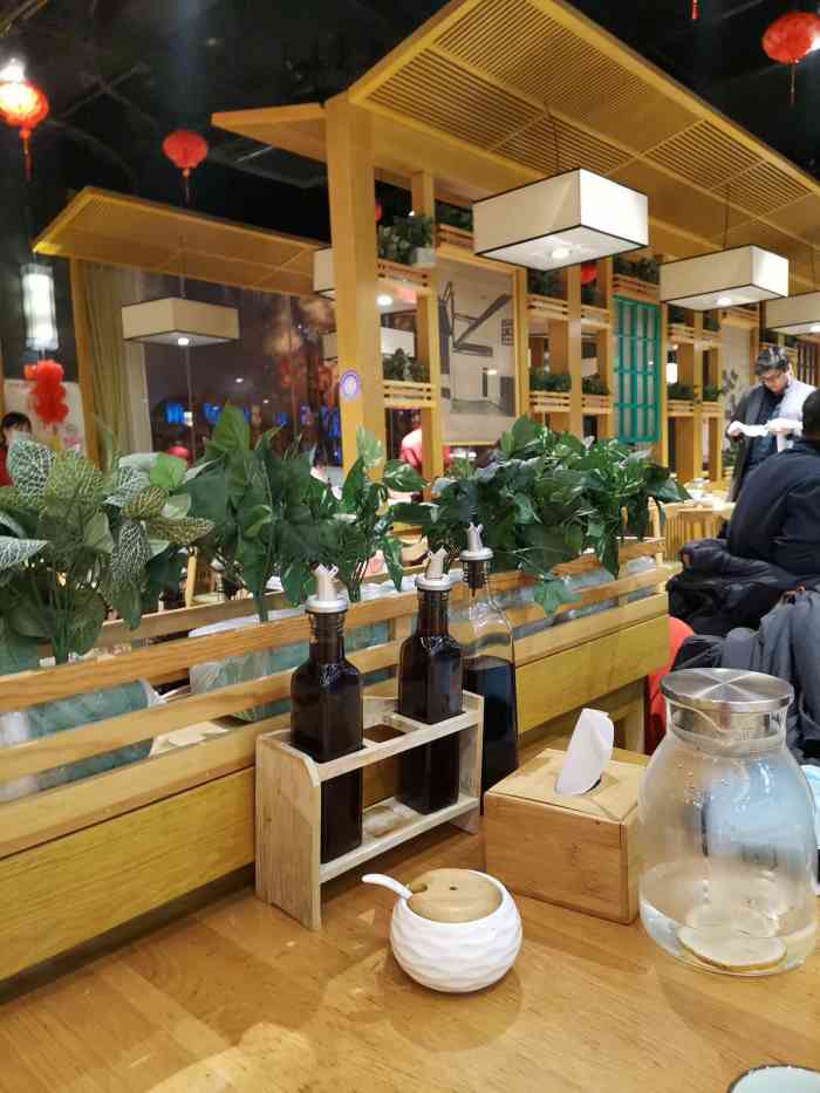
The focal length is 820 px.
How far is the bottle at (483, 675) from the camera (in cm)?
94.2
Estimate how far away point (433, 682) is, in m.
0.786
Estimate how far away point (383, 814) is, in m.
0.739
